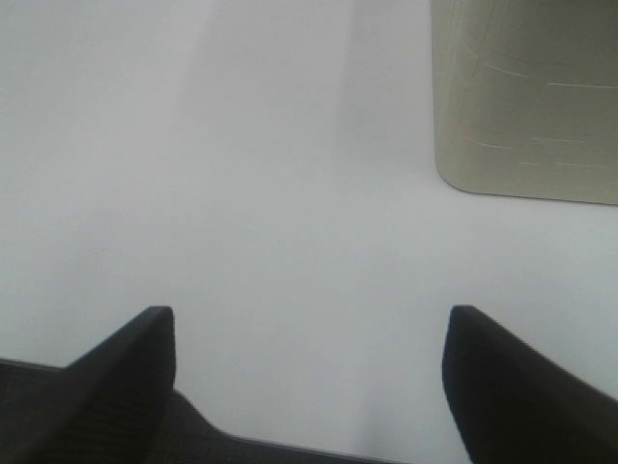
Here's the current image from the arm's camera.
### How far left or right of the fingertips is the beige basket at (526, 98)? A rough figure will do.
Right: 139 millimetres.

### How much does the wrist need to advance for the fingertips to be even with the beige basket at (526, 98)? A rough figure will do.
203 millimetres.

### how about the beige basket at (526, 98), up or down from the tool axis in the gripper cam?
Up.

